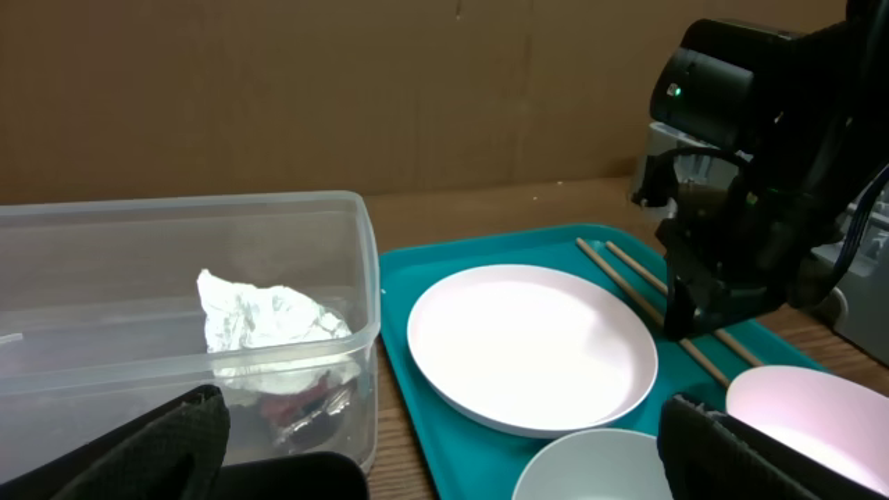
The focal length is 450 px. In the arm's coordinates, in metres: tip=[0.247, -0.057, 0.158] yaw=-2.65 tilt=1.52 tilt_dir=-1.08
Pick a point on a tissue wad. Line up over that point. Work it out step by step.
Tissue wad: pixel (264, 313)
Going straight down, the gripper lands: below the picture
Offset right in the picture ≈ -0.110 m
Offset up in the picture ≈ 0.165 m
Picture right, in the arm's axes = (cos(yaw), sin(yaw)) = (cos(-2.65), sin(-2.65)) = (-0.882, -0.472)
Picture up, in the arm's axes = (-sin(yaw), cos(yaw)) = (0.472, -0.882)
Move = offset right × picture right + offset up × picture up = -0.110 × (-0.882, -0.472) + 0.165 × (0.472, -0.882) = (0.175, -0.094) m
Goal = tip + move = (0.247, -0.057) + (0.175, -0.094) = (0.422, -0.151) m
Distance to move = √(0.175² + (-0.094)²) = 0.199 m
Lined up to begin with (within 0.02 m)? 0.199 ≥ 0.02, so no
